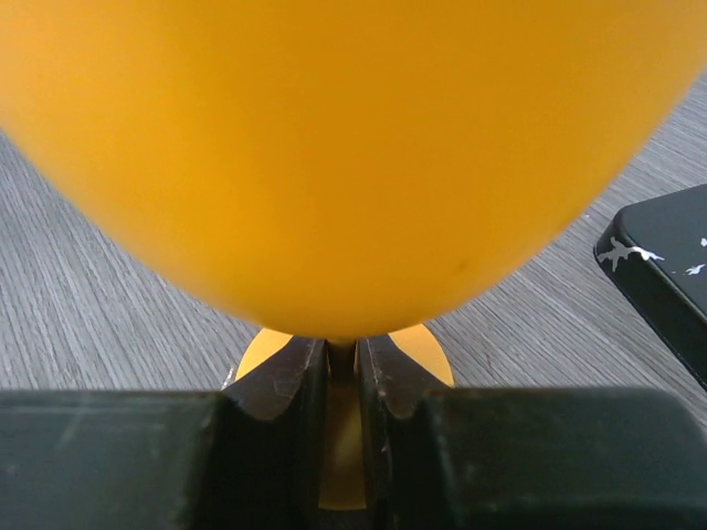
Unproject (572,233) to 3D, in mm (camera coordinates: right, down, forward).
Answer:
(98, -16, 187)

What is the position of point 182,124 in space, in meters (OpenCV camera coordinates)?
(-0.018, -0.016, 0.047)

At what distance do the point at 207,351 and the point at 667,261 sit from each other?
0.17 m

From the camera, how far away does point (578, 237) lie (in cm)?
18.5

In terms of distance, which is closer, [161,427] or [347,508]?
[161,427]

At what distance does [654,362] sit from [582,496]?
5.98 inches

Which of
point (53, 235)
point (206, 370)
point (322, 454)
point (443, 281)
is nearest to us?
point (443, 281)

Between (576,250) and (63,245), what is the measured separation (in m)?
0.22

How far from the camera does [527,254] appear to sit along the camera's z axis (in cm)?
6.9

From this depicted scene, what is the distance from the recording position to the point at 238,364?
154mm

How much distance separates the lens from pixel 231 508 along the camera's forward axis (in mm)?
44

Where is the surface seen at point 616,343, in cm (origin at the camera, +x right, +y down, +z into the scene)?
(9.7, 2.7, 15.5)

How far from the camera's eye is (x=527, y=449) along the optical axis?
1.25 inches

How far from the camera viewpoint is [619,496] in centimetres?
3.0

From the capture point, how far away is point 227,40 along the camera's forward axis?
40 millimetres

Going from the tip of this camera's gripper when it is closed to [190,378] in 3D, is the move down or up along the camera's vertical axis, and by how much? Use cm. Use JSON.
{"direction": "down", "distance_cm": 2.0}

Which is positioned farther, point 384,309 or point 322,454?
point 322,454

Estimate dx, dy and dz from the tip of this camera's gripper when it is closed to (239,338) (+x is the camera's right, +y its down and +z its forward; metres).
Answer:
(-0.038, 0.007, 0.011)

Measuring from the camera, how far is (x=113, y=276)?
179 mm

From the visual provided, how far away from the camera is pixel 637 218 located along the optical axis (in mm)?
166

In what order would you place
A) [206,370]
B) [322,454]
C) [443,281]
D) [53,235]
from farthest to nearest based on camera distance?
[53,235]
[206,370]
[322,454]
[443,281]

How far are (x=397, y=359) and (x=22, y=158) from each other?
0.784 feet

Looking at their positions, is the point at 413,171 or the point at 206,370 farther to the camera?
the point at 206,370

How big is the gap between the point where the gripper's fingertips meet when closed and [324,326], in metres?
0.07

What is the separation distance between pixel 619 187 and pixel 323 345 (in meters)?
0.17

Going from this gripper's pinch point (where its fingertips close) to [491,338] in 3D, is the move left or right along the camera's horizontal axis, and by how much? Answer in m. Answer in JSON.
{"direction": "right", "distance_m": 0.054}
